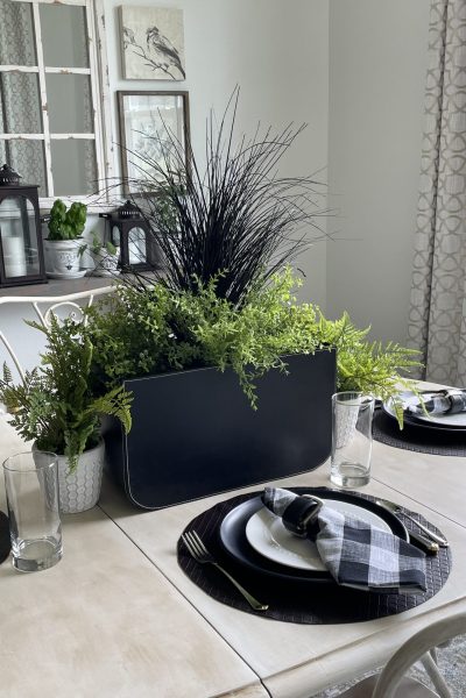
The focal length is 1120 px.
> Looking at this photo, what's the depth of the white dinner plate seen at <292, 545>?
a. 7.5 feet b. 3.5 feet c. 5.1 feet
c. 5.1 feet
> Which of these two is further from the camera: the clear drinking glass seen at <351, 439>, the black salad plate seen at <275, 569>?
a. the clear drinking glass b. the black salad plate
a. the clear drinking glass
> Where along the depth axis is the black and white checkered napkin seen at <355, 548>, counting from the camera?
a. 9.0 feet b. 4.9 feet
b. 4.9 feet
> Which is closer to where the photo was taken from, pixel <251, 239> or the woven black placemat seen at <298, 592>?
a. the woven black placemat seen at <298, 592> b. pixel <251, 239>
a. the woven black placemat seen at <298, 592>
